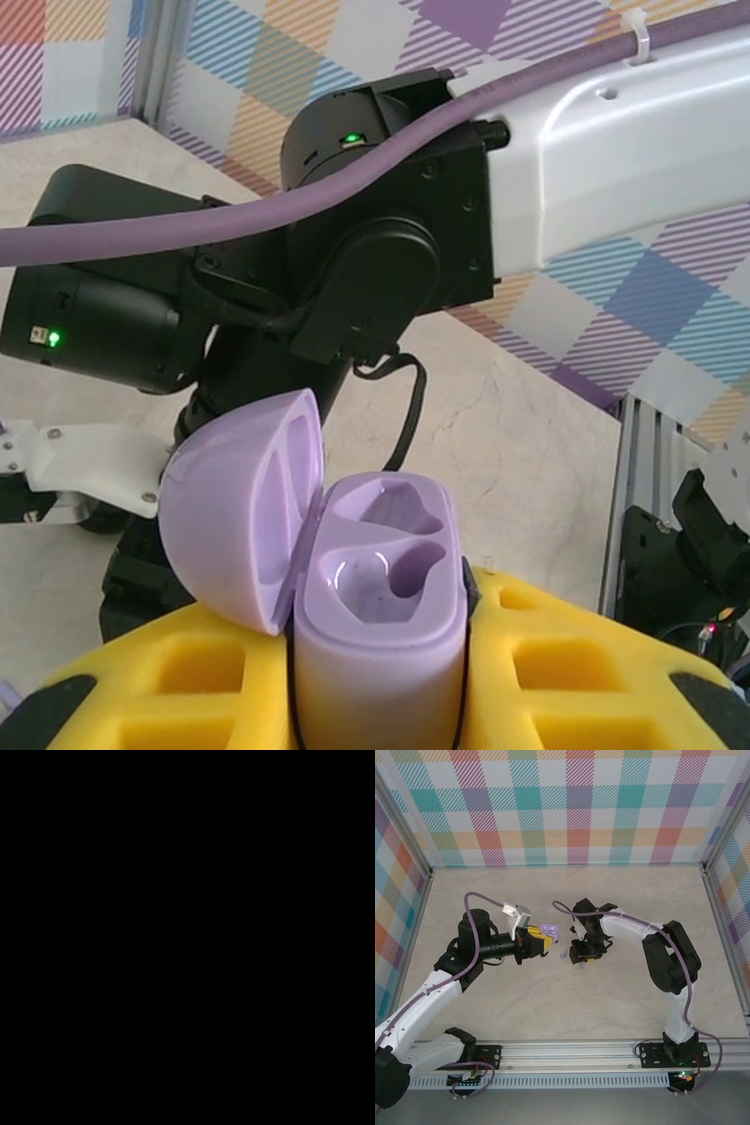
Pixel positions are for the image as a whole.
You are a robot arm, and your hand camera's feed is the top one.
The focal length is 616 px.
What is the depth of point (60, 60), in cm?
67.1
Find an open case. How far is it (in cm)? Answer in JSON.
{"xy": [377, 627], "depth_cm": 6.5}
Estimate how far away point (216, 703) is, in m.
0.06
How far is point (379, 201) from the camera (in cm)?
17.9
